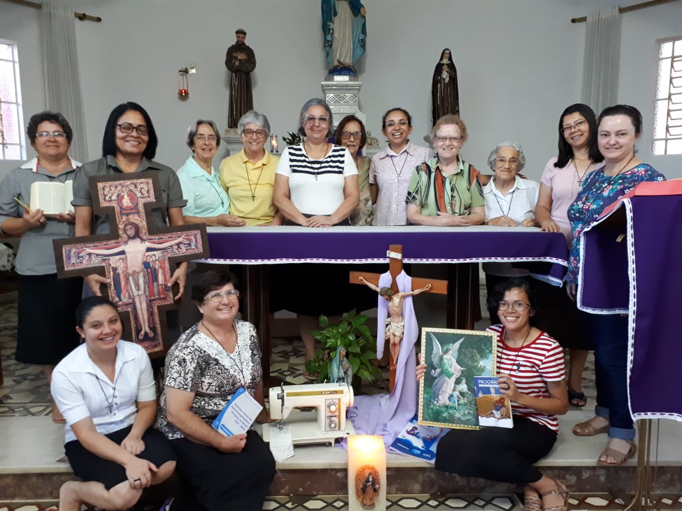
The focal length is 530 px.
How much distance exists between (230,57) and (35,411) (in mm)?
5990

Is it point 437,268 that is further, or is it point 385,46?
point 385,46

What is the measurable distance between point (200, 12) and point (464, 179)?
6.50 metres

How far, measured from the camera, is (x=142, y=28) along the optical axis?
8000mm

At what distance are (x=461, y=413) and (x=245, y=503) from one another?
100 cm

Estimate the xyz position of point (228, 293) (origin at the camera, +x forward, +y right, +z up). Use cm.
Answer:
(221, -47, -16)

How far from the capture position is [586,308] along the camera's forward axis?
225 cm

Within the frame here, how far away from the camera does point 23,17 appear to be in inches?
297

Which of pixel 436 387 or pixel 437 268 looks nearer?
pixel 436 387

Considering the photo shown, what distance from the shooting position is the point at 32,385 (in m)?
3.54

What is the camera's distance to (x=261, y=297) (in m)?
2.88

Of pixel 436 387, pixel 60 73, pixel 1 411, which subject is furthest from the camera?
pixel 60 73

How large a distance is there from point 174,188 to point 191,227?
0.31 m

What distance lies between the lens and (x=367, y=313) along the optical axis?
4.30 meters

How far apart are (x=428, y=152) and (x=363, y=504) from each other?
2.38 m

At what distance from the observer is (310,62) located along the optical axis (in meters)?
8.29

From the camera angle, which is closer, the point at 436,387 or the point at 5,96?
the point at 436,387

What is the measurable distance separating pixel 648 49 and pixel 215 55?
656 cm

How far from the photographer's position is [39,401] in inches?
127

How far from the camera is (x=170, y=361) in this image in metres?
2.17

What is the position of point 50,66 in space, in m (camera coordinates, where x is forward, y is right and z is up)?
(7.59, -4.20, 2.73)

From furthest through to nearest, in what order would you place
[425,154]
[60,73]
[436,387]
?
[60,73] > [425,154] > [436,387]

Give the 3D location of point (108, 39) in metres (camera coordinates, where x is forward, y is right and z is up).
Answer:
(7.98, -3.52, 3.28)
